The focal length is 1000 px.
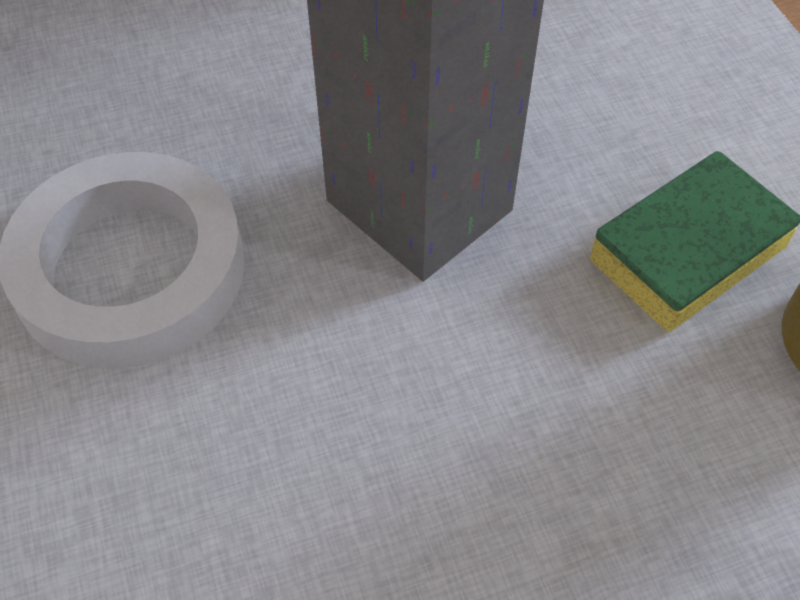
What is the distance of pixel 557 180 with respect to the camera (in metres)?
0.533

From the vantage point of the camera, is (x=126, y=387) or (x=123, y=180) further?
(x=123, y=180)

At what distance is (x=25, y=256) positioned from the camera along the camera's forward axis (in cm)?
47.6

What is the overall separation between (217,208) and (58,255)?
0.284 feet

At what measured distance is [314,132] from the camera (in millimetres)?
552

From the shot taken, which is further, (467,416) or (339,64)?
(467,416)

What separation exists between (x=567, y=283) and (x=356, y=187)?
0.377 feet

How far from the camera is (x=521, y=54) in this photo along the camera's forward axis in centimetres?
42.1

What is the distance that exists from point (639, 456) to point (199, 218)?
23.7 centimetres

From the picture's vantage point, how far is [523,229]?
0.515 metres

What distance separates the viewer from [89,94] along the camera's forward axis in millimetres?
568

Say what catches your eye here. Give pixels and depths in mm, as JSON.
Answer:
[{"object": "sponge", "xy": [693, 239], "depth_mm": 480}]

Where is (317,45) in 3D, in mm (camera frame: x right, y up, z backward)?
(-36, 110, -431)

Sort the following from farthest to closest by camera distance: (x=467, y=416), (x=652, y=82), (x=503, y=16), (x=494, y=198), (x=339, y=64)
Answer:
1. (x=652, y=82)
2. (x=494, y=198)
3. (x=467, y=416)
4. (x=339, y=64)
5. (x=503, y=16)

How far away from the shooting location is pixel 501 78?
422 millimetres

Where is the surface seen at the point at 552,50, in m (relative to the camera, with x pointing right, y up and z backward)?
(0.090, 0.147, -0.588)

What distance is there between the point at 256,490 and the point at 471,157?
17.6 centimetres

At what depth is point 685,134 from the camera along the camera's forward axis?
551 millimetres
